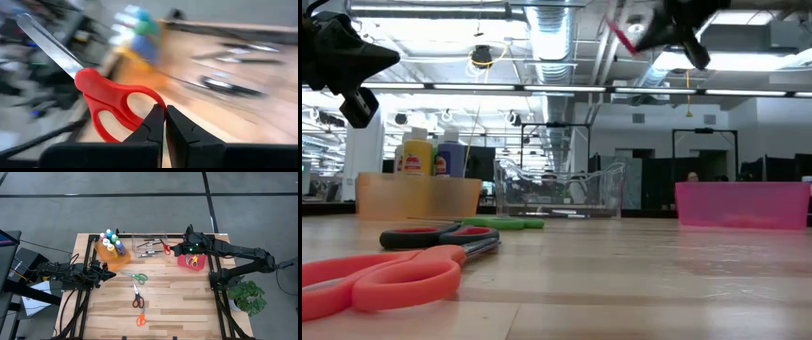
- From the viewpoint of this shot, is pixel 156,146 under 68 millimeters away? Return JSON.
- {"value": true}
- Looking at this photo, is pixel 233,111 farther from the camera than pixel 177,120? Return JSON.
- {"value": true}
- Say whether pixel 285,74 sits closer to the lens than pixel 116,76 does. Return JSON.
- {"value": true}
